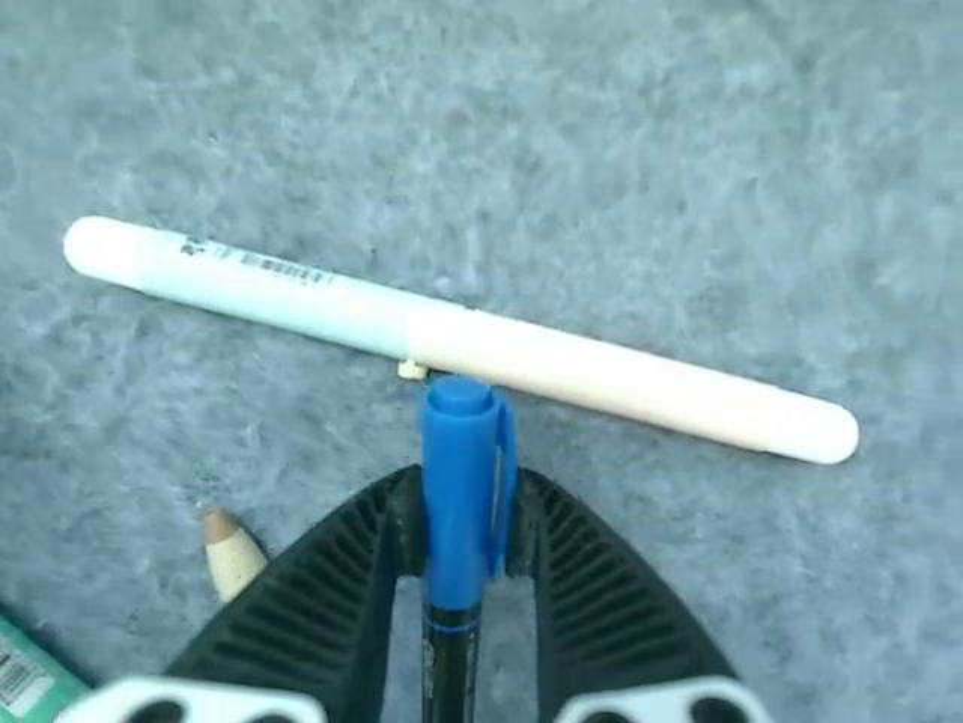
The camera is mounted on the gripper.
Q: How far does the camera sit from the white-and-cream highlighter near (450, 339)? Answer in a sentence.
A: The camera sees the white-and-cream highlighter near (450, 339) at a depth of 11.7 centimetres.
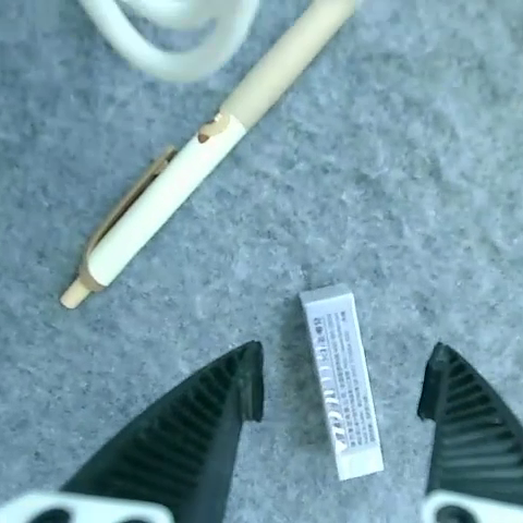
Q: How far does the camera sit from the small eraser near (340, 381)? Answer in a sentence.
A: The camera sees the small eraser near (340, 381) at a depth of 15.1 centimetres.
